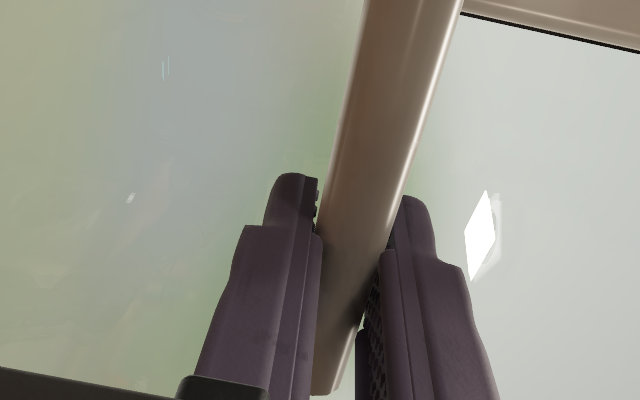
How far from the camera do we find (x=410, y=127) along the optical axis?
108mm

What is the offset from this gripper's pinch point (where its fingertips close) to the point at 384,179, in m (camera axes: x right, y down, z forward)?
(0.007, -0.012, -0.040)

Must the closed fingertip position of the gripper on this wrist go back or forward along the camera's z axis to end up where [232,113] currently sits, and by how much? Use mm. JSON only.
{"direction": "forward", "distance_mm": 268}

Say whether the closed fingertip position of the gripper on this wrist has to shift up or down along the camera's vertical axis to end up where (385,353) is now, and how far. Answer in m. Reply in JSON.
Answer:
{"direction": "down", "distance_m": 0.018}

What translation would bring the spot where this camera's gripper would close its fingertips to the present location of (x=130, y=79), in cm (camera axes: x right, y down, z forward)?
(-14.1, -9.4, 26.3)

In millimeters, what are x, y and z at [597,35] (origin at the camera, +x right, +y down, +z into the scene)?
(71, -42, 149)

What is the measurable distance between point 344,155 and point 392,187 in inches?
0.45

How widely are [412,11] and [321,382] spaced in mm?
90

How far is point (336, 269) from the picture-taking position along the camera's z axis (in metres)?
0.125

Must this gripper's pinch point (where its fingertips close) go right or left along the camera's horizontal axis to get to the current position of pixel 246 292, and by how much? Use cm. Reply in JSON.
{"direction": "left", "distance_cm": 1.8}

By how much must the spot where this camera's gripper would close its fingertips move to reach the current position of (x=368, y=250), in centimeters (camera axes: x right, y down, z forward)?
(0.4, 0.3, -3.1)

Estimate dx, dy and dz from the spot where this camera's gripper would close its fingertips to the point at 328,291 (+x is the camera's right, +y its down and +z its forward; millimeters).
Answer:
(-4, 12, -25)

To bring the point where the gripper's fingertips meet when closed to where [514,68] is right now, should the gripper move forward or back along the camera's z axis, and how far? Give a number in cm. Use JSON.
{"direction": "forward", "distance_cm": 26.3}

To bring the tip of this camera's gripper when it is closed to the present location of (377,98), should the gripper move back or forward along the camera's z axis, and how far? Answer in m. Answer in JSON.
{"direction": "back", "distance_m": 0.048}

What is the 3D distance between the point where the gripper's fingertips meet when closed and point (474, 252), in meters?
0.313

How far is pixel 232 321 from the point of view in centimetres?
9.2

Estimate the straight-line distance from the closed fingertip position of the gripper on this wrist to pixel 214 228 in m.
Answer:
0.298

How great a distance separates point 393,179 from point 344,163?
1.0 centimetres

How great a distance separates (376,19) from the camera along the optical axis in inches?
4.00

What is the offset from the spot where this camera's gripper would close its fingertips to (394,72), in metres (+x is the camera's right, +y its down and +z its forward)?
(0.007, -0.031, -0.050)
